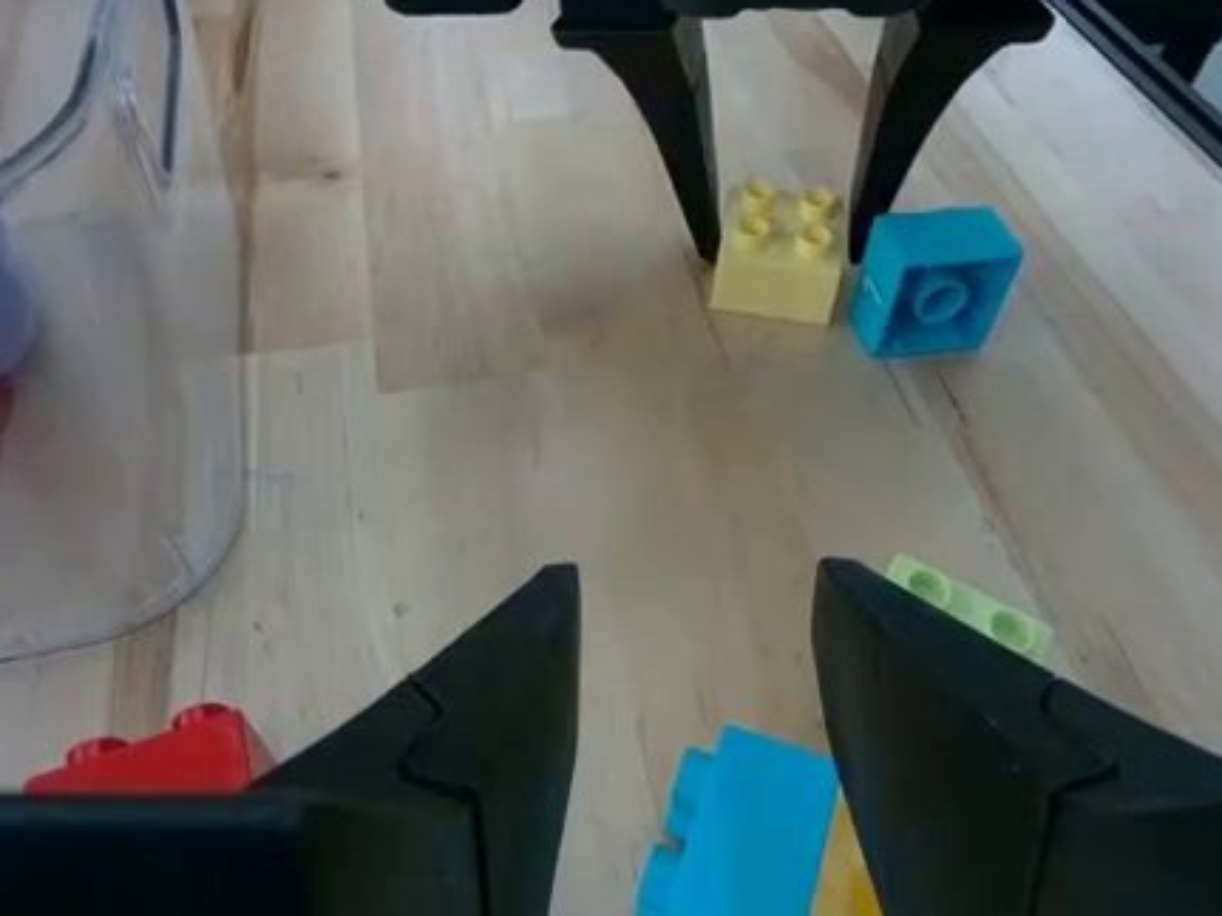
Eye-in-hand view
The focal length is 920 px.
- Does the yellow block at column 778, row 270 or the red block at column 205, row 755 sit farther from the camera?
A: the red block
B: the yellow block
- B
- How far is the blue block at column 942, row 256 from where the picture was taken?
A: 8.6 inches
B: 12.0 inches
- A
- Before I do anything, I need to know how wide the yellow block at column 778, row 270 is.
A: 10.1 inches
B: 2.4 inches
C: 5.0 inches
D: 1.2 inches
- D
- Can you estimate how far the yellow block at column 778, row 270 is from the blue block at column 942, row 256?
A: 1.6 inches
B: 0.8 inches
- A
- I need the width of the blue block at column 942, row 256.
A: 1.4 inches
B: 0.4 inches
C: 0.8 inches
D: 2.7 inches
- A
